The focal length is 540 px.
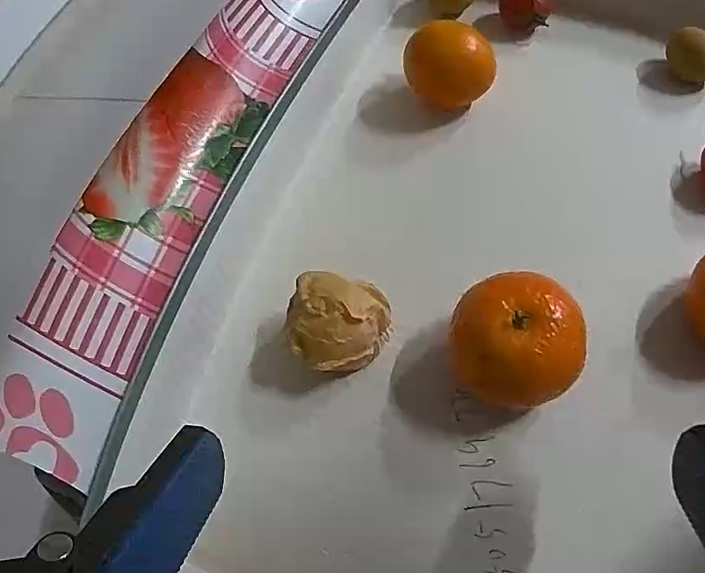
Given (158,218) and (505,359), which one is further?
(158,218)

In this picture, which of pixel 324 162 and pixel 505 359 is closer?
pixel 505 359

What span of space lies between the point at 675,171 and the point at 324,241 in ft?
0.444

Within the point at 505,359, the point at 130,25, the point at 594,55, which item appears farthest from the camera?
the point at 130,25

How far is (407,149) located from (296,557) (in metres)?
0.147

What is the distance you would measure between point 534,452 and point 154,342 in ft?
0.371

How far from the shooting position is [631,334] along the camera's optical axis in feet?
0.501

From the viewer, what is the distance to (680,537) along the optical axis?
123 millimetres

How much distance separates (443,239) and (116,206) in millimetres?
118

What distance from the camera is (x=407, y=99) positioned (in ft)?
0.688

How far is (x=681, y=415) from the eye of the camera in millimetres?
139

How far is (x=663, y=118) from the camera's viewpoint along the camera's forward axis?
7.37 inches

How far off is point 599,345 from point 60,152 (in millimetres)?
1204

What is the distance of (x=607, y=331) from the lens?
0.508 ft

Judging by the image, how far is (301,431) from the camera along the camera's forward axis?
6.26 inches

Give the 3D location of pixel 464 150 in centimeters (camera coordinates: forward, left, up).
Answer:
(19.4, -4.1, 5.1)

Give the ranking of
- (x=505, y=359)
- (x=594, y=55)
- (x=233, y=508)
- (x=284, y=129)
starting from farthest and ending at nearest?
(x=594, y=55)
(x=284, y=129)
(x=233, y=508)
(x=505, y=359)

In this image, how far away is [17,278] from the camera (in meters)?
0.946

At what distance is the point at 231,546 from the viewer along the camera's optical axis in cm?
14.8

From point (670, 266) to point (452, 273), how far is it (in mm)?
76

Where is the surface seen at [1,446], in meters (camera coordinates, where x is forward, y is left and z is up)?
(0.148, 0.121, -0.053)

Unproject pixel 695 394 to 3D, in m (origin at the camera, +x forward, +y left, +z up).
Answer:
(0.140, -0.105, -0.035)

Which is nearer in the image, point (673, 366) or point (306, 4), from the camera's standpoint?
point (673, 366)
